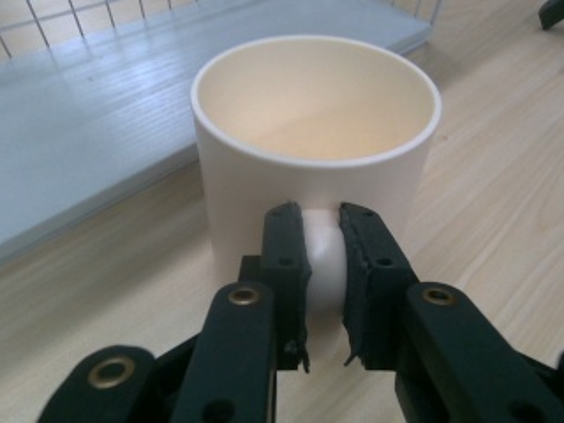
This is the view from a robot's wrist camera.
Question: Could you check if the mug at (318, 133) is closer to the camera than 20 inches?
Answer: yes

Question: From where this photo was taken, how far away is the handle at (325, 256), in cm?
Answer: 9.0 centimetres

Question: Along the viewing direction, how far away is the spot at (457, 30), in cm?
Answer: 36.1 centimetres

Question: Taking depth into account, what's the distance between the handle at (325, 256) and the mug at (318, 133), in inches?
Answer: 4.5 inches

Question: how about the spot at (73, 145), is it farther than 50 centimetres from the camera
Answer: no

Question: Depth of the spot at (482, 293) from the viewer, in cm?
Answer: 18.6 centimetres

